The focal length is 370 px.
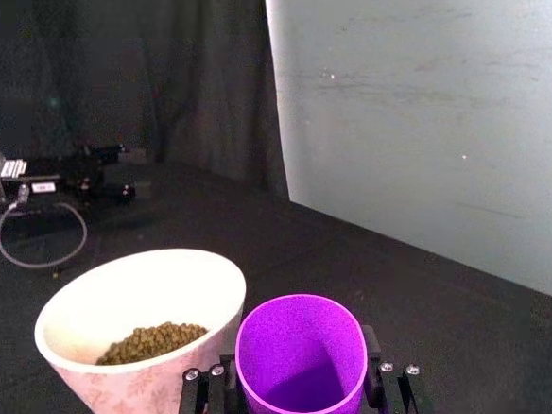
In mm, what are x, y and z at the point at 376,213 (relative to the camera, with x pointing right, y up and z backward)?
(234, -14, -868)

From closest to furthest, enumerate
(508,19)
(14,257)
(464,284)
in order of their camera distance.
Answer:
1. (464,284)
2. (14,257)
3. (508,19)

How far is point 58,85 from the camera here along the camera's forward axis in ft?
2.560

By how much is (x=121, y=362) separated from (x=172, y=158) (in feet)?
2.418

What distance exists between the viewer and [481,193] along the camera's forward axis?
66.6 cm

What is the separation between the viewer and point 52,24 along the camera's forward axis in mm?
748

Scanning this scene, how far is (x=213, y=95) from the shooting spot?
94.1 centimetres

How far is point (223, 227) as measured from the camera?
0.536 m

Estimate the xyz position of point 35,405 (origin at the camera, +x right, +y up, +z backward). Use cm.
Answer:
(-17.6, -14.5, -26.9)

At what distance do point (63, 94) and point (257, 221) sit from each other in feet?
1.840

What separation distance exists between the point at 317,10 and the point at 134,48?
16.57 inches

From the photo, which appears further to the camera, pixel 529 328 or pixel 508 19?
pixel 508 19

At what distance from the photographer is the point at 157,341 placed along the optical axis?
28.5cm

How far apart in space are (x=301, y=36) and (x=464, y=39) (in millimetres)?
398

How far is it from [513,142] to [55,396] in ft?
2.256

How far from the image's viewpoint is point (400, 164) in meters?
0.779

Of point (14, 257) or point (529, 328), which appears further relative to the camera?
point (14, 257)

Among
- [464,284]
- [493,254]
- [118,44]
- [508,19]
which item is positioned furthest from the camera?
[118,44]

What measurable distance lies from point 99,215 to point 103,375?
0.475 meters

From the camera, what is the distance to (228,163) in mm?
997

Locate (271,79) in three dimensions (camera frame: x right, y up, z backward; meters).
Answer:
(-0.010, 0.307, -0.893)

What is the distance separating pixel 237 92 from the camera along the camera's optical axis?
0.944 m

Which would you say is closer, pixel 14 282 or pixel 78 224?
pixel 14 282
